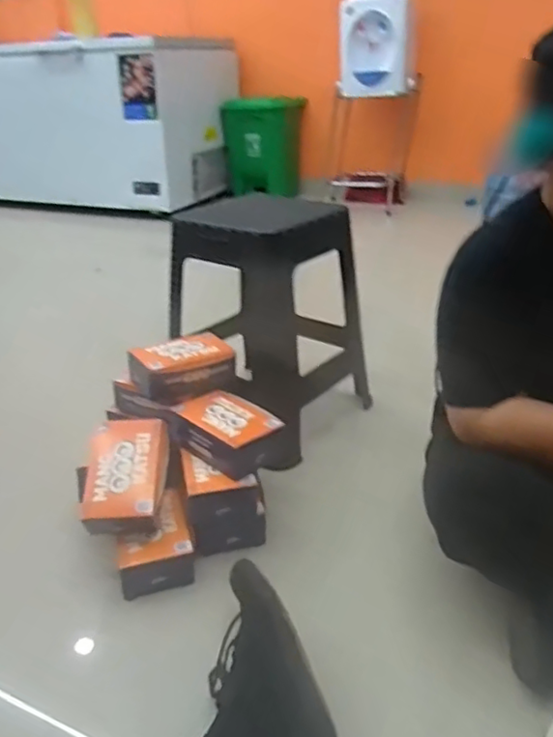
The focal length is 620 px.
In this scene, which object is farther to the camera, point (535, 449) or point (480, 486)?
point (480, 486)

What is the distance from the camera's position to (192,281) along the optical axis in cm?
131.2

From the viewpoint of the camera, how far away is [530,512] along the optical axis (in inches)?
38.88

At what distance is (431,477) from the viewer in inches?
40.77

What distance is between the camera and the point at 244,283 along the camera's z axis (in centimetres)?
143.4

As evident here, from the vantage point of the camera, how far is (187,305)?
1.335 m

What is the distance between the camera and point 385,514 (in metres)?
1.212

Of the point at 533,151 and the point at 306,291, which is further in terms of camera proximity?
the point at 306,291

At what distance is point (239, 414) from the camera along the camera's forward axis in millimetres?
1059

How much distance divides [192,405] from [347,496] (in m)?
0.373

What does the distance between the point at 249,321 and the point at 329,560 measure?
639 mm

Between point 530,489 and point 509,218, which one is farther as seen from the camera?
point 530,489

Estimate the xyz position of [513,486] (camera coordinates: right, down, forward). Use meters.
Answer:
(0.380, 0.187, 1.002)

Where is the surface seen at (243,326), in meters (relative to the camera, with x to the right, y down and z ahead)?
(-0.083, -0.104, 1.522)

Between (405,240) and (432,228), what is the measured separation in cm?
13.0

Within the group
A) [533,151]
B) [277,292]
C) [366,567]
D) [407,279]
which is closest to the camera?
[533,151]

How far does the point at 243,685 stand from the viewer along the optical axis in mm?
735

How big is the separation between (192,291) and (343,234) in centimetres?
34.6

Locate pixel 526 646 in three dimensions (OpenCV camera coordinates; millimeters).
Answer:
(325, 360, 826)

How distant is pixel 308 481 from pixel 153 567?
1.275 feet

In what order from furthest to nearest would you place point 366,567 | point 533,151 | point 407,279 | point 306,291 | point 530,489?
point 407,279, point 306,291, point 366,567, point 530,489, point 533,151

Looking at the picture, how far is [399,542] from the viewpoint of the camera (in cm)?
116.6

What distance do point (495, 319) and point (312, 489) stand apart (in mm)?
504
